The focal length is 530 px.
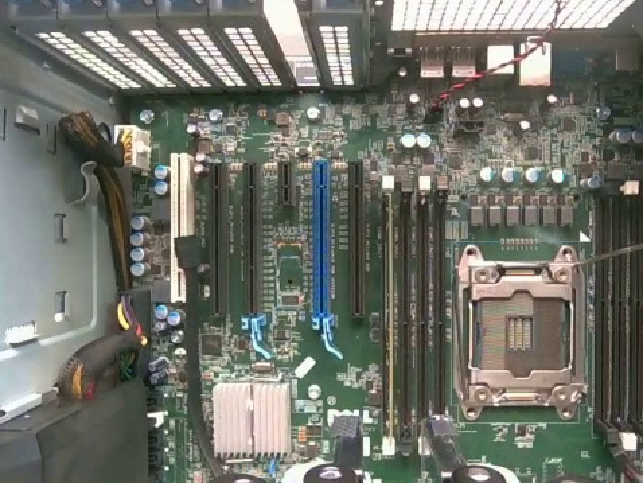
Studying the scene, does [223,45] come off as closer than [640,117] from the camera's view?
Yes

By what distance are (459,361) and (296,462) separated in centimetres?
11.4

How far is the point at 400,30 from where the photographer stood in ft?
0.898

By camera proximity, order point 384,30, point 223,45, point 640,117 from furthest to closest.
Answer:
point 640,117, point 384,30, point 223,45

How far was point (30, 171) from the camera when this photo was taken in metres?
0.246

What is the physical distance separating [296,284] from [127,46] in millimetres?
153

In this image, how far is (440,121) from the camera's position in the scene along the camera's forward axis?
1.014 ft

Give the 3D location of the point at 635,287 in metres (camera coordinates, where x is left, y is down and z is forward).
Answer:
(-0.182, 0.027, 0.293)

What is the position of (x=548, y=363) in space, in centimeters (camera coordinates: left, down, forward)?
(-13.3, 7.2, 30.0)

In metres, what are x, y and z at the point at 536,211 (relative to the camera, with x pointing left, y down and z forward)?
(-0.124, -0.017, 0.297)

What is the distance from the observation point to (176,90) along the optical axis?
31.7 cm

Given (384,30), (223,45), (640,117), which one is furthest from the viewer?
(640,117)

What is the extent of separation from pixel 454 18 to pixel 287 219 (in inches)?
5.64

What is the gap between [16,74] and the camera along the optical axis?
236 millimetres

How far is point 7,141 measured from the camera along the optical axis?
0.230 m

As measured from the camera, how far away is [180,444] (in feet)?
1.064

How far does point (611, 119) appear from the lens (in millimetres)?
300

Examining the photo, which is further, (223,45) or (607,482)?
(607,482)

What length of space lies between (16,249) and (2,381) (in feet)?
0.181

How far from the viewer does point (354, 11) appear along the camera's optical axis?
0.677 feet

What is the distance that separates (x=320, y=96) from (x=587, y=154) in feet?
0.527

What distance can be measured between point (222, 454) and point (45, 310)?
129 mm
